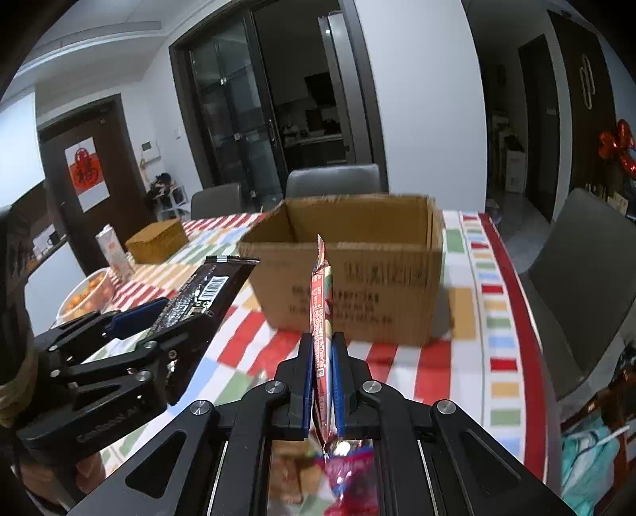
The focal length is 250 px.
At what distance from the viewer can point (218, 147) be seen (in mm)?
1722

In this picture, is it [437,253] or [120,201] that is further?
[120,201]

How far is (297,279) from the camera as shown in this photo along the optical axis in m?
0.273

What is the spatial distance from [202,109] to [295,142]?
1966 millimetres

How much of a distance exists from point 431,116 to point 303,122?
2999 mm

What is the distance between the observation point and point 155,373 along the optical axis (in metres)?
0.078

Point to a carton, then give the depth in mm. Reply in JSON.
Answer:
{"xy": [113, 250], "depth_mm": 591}

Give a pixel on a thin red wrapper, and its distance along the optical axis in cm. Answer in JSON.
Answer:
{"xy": [319, 317], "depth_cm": 11.5}

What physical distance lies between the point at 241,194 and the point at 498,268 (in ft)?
2.969

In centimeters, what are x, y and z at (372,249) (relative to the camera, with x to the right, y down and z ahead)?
(4.5, -2.1, 21.6)

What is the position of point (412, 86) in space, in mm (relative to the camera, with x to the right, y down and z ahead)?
(470, -967, 929)

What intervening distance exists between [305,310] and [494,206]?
6.605ft

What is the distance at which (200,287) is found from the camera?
156 mm

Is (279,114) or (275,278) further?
(279,114)

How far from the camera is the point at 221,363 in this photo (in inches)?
12.59

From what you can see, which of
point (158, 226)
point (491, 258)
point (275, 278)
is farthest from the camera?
point (158, 226)

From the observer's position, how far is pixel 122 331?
4.93 inches

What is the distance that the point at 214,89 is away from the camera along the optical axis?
138.6 centimetres

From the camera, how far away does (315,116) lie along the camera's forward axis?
3.253 meters
